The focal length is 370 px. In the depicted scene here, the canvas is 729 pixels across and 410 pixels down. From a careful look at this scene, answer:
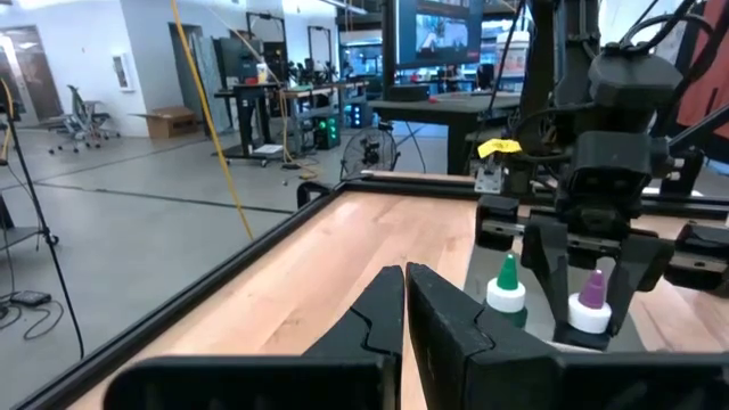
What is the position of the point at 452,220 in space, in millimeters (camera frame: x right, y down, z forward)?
(153, 21, 662)

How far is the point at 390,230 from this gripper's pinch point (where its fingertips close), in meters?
0.518

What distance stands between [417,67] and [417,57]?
3.4cm

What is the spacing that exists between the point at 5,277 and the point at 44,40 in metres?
4.680

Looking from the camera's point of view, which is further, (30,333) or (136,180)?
(136,180)

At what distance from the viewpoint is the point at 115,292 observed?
1898 millimetres

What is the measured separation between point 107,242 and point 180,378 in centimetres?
298.5

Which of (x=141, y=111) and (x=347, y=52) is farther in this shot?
(x=141, y=111)

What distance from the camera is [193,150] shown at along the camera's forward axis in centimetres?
495.3

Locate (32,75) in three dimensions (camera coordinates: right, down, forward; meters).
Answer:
(-4.649, -1.844, 5.069)

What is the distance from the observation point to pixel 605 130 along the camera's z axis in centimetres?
30.0

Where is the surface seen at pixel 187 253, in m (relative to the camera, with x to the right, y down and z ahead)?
(-1.112, 0.277, 2.267)

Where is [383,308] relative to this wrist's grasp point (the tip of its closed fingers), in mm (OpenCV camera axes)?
(-7, 1, -34)

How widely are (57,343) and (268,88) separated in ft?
9.779

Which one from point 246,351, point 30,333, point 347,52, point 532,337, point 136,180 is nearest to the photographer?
point 532,337

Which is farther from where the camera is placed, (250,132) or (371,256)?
(250,132)

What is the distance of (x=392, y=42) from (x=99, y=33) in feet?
18.476

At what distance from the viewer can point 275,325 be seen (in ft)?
1.318

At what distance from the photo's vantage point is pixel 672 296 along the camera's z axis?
16.92 inches

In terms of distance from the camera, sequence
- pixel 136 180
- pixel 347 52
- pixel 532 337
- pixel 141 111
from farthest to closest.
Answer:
pixel 141 111 → pixel 347 52 → pixel 136 180 → pixel 532 337

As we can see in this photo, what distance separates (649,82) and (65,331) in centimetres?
216.5

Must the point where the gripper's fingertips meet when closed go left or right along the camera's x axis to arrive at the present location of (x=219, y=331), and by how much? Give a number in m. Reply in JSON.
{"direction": "left", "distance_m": 0.169}

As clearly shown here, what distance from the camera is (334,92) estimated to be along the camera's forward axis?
4.738 meters

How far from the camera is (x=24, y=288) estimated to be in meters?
1.966

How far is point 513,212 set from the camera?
313 millimetres

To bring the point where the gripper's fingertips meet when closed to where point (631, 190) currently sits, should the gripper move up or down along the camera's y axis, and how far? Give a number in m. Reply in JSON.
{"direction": "up", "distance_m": 0.032}

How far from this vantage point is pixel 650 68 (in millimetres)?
279
